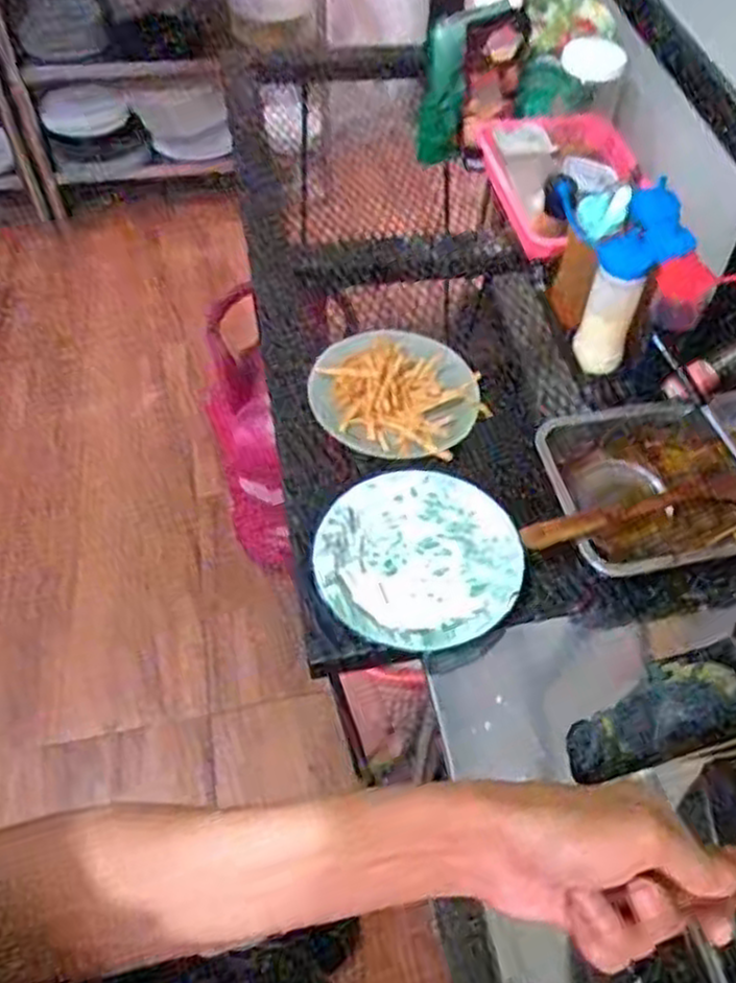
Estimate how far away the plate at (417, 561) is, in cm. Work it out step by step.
Opposite edges: (310, 557), (525, 557)
True span ≈ 22.9 cm
Span in the image = 525 − 310 = 215 px
Focal length ≈ 810 px
Depth = focal length × true span ÷ span in the image = 810 × 22.9 ÷ 215 = 86.3 cm
